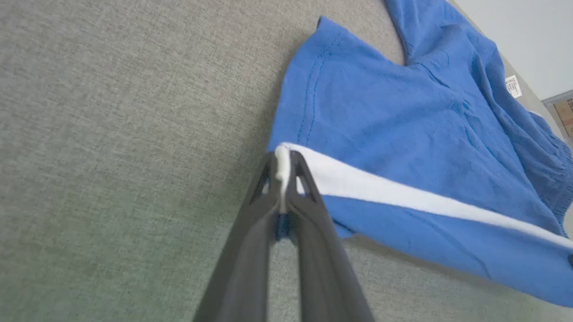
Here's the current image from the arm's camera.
distance from camera to the spot at (395, 234) (cm)? Roughly is fine. Say it as you would aloud.
Sixteen centimetres.
distance from camera to the spot at (544, 132) (cm)? Roughly is fine. Say it as you would aloud.
Thirty centimetres.
distance from camera to the spot at (31, 313) (cm)? Roughly is fine. Say it as you would aloud.
Nine centimetres.
distance from camera to the spot at (437, 37) (cm)? Roughly is fine. Say it as you would aloud.
Twenty-six centimetres.
distance from camera to the spot at (184, 132) (cm)? Roughly is fine. Say it as you would aloud.
Twelve centimetres.
